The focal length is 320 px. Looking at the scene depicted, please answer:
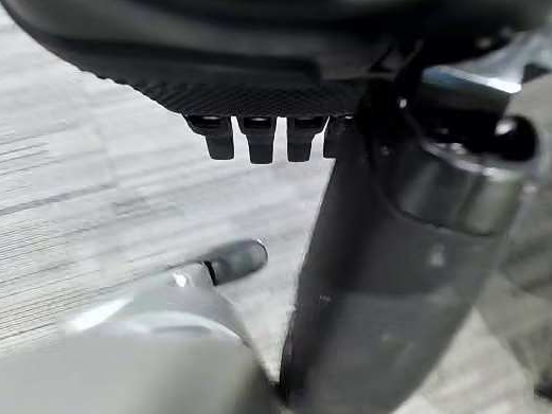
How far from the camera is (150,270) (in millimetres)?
569

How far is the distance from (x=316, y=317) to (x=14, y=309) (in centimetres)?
65.8

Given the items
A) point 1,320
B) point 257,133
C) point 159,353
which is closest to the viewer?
point 159,353

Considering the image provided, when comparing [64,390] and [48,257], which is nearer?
[64,390]

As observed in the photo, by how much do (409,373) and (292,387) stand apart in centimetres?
2.9

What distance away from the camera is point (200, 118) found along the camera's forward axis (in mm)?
110

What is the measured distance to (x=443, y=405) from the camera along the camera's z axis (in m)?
0.648

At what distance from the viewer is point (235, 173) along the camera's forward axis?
60.3 cm

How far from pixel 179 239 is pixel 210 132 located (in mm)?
482

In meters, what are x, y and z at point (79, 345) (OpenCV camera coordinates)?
(-0.056, 0.040, 0.092)

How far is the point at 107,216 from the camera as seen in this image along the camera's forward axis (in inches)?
22.23

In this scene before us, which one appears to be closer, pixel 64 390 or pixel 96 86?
pixel 64 390

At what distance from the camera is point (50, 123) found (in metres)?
0.563

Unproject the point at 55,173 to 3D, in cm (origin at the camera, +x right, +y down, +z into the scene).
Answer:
(-37.4, -5.7, 55.8)

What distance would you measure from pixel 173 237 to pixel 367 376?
55.3 centimetres

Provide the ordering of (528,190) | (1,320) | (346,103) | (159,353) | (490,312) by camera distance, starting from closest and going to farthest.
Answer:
1. (528,190)
2. (346,103)
3. (159,353)
4. (1,320)
5. (490,312)

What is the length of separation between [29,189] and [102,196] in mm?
114

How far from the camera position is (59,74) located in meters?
0.571

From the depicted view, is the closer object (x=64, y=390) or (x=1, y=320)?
(x=64, y=390)

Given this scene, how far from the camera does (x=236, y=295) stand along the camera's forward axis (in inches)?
23.12

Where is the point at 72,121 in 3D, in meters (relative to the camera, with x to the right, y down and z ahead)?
(-0.350, -0.148, 0.568)

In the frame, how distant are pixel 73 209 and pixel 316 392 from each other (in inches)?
23.74

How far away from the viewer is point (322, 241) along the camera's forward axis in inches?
2.48
